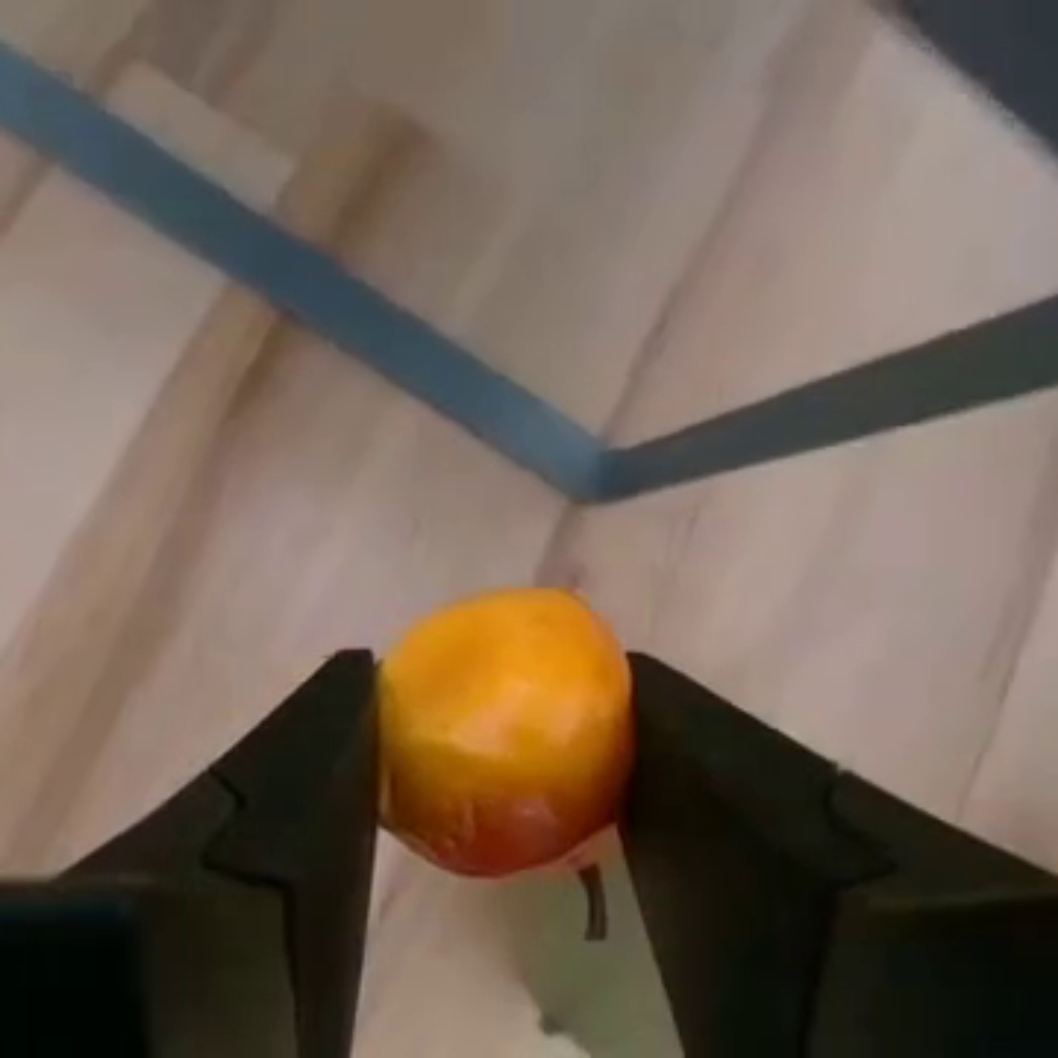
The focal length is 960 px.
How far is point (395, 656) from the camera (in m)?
0.101
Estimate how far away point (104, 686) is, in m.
0.191
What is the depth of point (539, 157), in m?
0.229
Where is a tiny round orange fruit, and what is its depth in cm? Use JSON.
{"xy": [504, 730], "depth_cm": 9.1}
